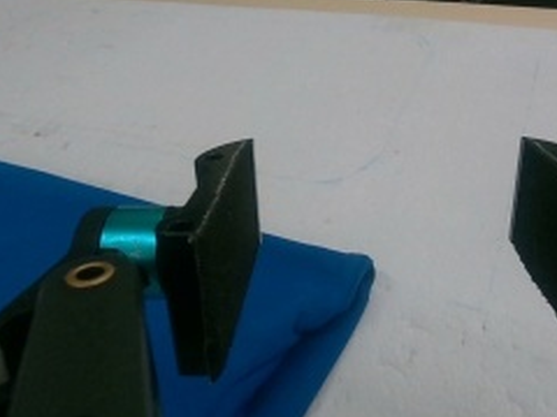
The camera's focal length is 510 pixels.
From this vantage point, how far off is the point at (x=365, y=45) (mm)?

About 366 mm from the camera.

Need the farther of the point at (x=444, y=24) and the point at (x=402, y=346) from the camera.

That's the point at (x=444, y=24).

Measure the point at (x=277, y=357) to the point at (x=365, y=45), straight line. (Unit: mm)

They're about 255 mm apart.

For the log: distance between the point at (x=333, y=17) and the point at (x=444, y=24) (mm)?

Close to 93 mm.

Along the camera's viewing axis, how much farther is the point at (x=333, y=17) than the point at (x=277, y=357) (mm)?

The gap is 215 mm.

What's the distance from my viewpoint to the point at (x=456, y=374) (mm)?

Approximately 179 mm.

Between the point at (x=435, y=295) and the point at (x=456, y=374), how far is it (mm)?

About 34 mm.

